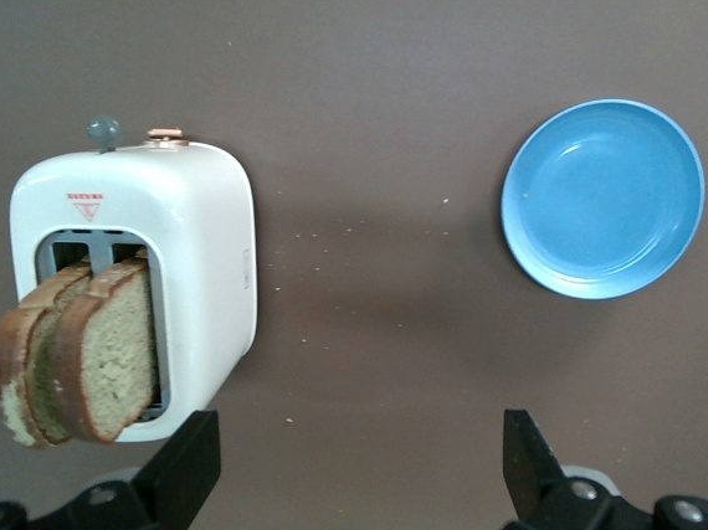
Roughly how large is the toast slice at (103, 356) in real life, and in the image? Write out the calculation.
Physical size: about 11.0 cm
Edges: (97, 275), (110, 442)
Size in the image = sqrt((110 - 97)^2 + (442 - 275)^2) = 168 px
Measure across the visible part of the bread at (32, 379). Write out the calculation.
Physical size: about 10.2 cm
Edges: (24, 444), (46, 279)
Size in the image = sqrt((46 - 24)^2 + (444 - 279)^2) = 166 px
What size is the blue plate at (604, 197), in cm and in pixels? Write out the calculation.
Physical size: about 19.7 cm
Edges: (502, 199), (703, 199)
Size in the image = 703 - 502 = 201 px
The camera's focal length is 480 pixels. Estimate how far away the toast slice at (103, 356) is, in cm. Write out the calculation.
Depth = focal length * physical size / size in the image = 480 * 11.0 / 168 = 31.4 cm
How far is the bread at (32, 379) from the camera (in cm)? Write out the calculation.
Depth = focal length * physical size / size in the image = 480 * 10.2 / 166 = 29.5 cm
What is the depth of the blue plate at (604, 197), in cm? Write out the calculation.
Depth = focal length * physical size / size in the image = 480 * 19.7 / 201 = 47.0 cm
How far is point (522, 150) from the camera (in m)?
0.454
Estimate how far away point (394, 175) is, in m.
0.486
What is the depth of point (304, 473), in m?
0.562
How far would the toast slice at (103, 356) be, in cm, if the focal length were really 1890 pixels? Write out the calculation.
Depth = focal length * physical size / size in the image = 1890 * 11.0 / 168 = 123.8 cm
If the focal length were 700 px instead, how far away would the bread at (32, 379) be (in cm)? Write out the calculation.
Depth = focal length * physical size / size in the image = 700 * 10.2 / 166 = 43.0 cm
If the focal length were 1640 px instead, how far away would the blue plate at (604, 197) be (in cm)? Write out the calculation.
Depth = focal length * physical size / size in the image = 1640 * 19.7 / 201 = 160.7 cm
